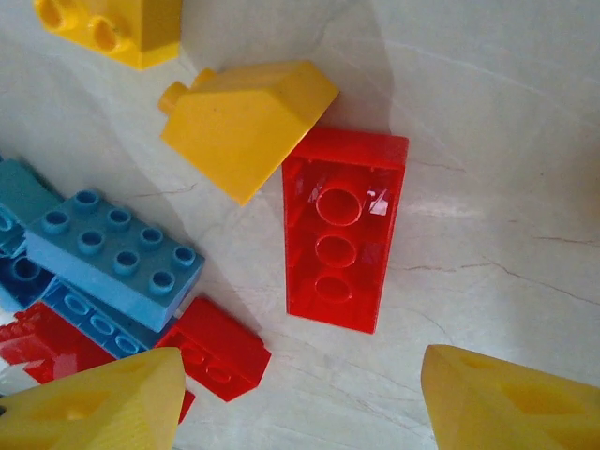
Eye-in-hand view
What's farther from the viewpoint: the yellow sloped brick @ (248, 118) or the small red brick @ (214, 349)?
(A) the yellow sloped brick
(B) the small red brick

B

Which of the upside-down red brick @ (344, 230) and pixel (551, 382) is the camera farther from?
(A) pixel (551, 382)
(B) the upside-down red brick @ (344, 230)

B

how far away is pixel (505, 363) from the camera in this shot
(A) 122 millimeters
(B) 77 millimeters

B

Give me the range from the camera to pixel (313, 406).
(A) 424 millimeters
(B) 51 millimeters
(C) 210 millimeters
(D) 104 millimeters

C

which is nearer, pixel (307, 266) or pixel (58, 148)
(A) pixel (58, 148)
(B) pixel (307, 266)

B

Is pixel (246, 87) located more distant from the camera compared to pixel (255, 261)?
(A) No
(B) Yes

A

